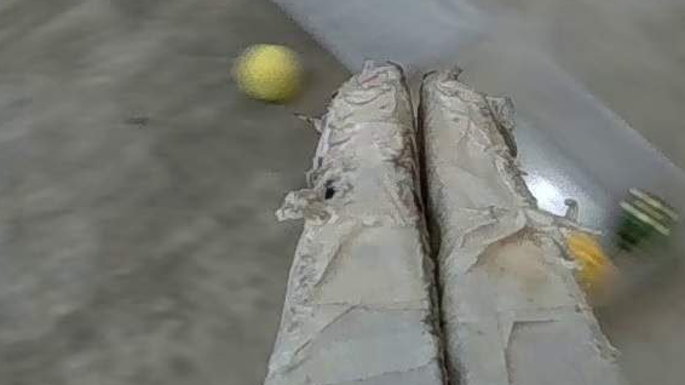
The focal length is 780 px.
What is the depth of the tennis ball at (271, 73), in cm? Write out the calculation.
Actual span ≈ 8.2 cm
Edges: (232, 73), (301, 73)
Span in the image = 301 − 232 = 69 px
Depth = focal length × actual span ÷ span in the image = 780 × 8.2 ÷ 69 = 92.7 cm
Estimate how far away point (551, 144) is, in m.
0.893
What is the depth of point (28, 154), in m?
0.923
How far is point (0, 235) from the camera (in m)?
0.857
